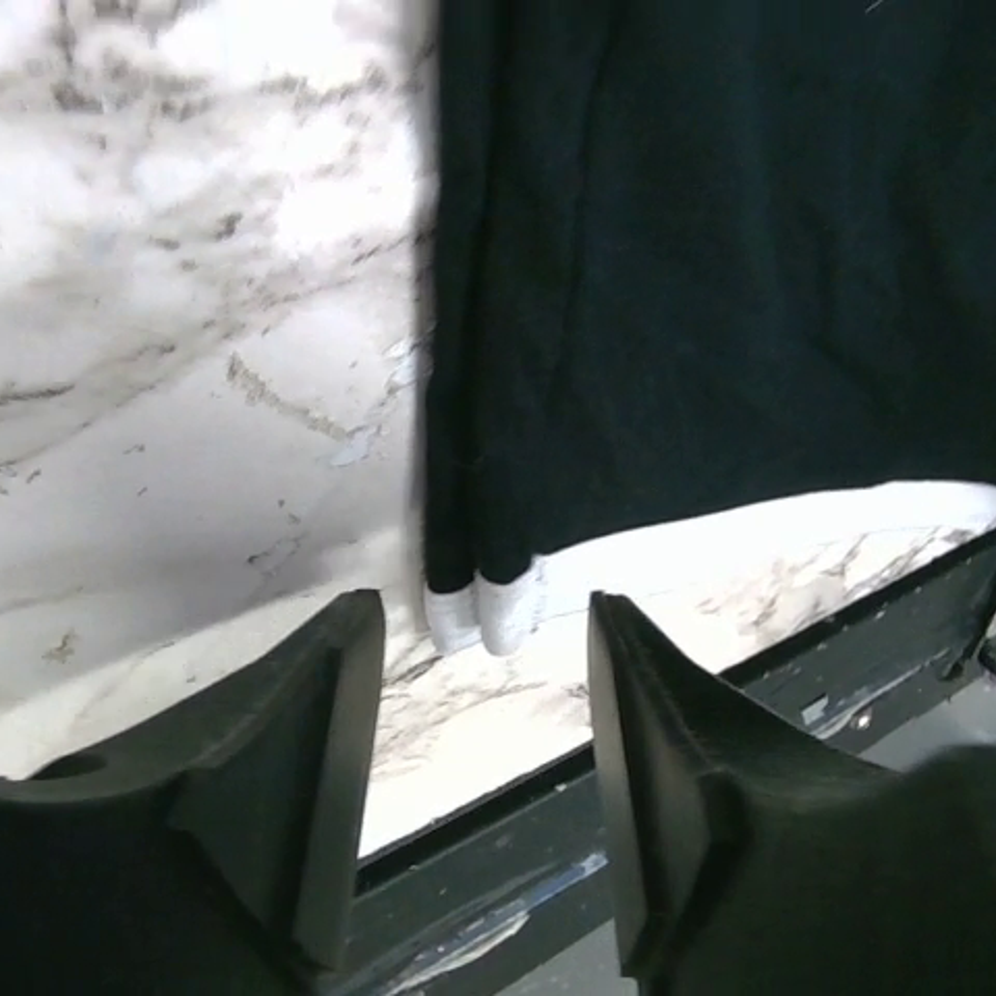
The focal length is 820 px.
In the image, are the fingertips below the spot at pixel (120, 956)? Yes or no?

No.

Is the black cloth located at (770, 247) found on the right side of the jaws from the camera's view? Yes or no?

Yes

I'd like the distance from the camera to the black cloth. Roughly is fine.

From where the picture was taken, the black cloth is about 16 centimetres away.

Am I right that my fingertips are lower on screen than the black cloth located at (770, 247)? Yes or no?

Yes.

